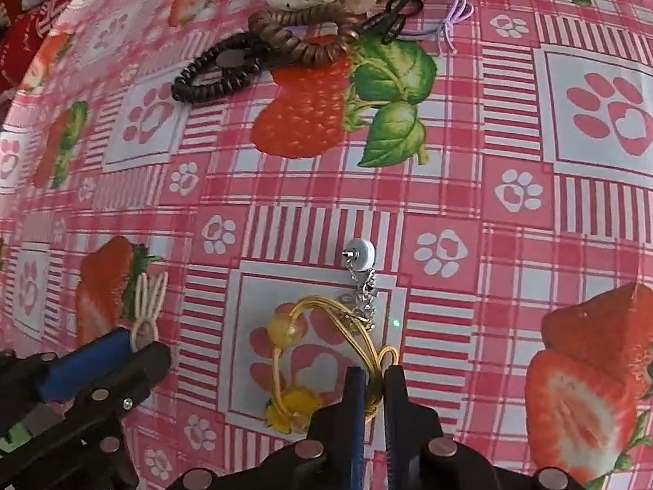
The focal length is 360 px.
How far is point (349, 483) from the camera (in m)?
0.079
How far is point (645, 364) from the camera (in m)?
0.113
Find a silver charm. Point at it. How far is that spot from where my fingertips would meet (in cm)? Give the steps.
Where the fingertips would meet: pixel (374, 387), depth ≈ 12.9 cm
Silver charm: pixel (359, 254), depth ≈ 13.5 cm
Ahead = object depth − fingertip depth = 13.5 − 12.9 = 0.6 cm
Right of the fingertips ≈ -0.6 cm
Down from the fingertips ≈ -4.9 cm
Total distance = √(ahead² + right² + down²) = √(0.6² + (-0.6)² + (-4.9)²) = 5.0 cm
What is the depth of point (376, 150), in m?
0.142
